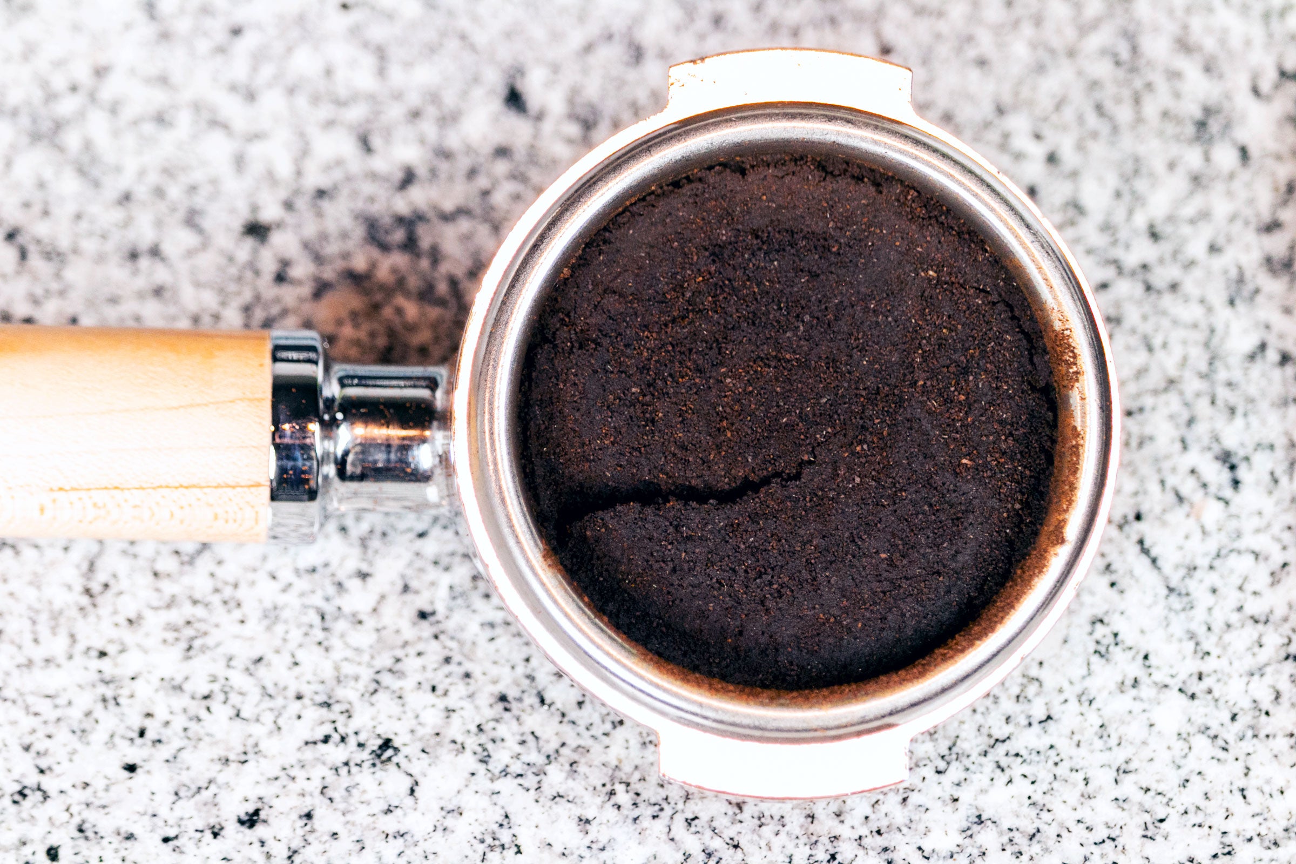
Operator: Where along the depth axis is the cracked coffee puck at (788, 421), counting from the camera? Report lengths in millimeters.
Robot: 172 millimeters
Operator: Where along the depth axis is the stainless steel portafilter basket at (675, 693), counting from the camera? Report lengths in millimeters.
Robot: 173 millimeters
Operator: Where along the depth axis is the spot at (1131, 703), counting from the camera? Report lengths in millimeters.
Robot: 212 millimeters
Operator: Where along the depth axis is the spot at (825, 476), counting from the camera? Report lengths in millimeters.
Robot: 173 millimeters
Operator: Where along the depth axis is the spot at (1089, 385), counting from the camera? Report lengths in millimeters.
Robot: 174 millimeters
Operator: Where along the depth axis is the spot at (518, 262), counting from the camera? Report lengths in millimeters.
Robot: 171 millimeters
